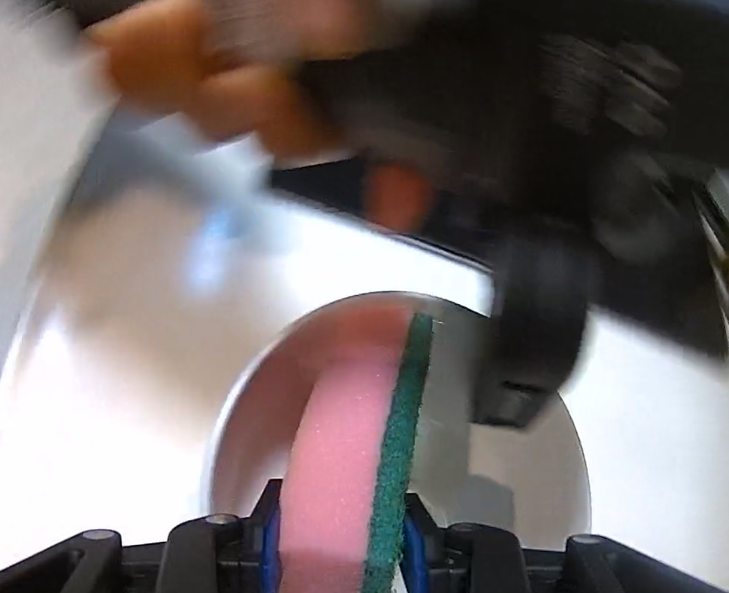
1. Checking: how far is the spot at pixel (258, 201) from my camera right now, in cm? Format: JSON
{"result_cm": 30.9}
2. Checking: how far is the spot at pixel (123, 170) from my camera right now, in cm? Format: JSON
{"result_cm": 28.6}
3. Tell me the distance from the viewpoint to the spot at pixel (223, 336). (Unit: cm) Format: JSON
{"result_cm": 27.7}
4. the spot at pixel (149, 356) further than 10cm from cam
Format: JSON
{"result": true}
